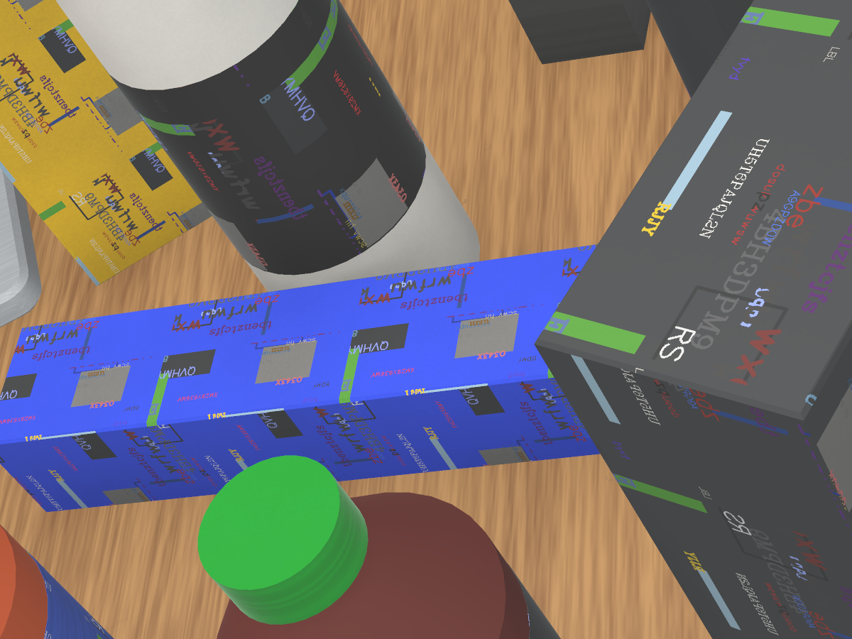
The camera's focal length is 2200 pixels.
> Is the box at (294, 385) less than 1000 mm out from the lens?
Yep.
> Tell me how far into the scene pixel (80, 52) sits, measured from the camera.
Approximately 633 mm.
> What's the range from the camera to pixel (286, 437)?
584 mm, roughly.
